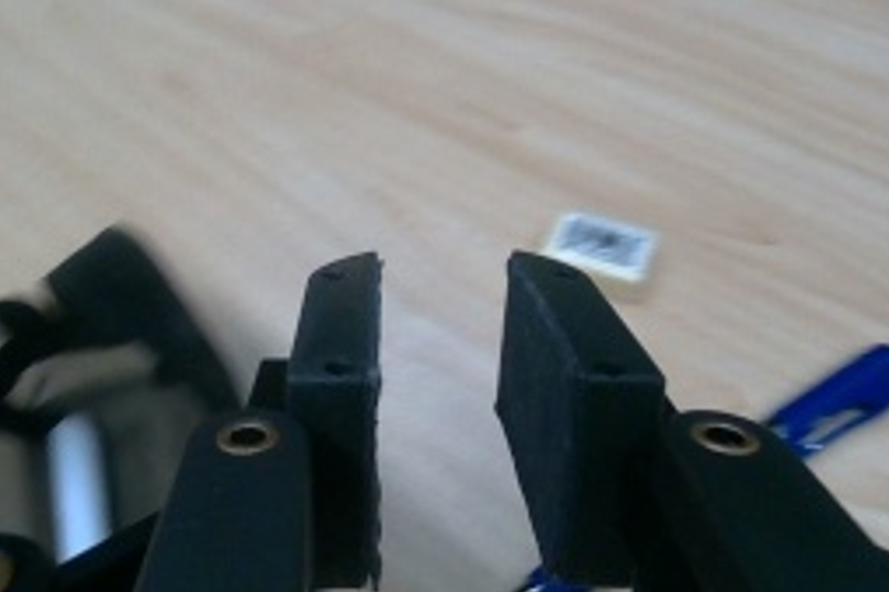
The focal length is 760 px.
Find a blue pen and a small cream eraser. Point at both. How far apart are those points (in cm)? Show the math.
Blue pen: at (866, 387), depth ≈ 20.5 cm
Small cream eraser: at (600, 243), depth ≈ 23.9 cm
Gap across the image ≈ 7.5 cm
Depth gap = 23.9 - 20.5 = 3.4 cm
Total distance = sqrt(gap across the image^2 + depth gap^2) = sqrt(7.5^2 + 3.4^2) = 8.2 cm
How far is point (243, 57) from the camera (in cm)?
33.3
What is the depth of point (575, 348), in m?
0.079
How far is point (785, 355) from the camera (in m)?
0.224
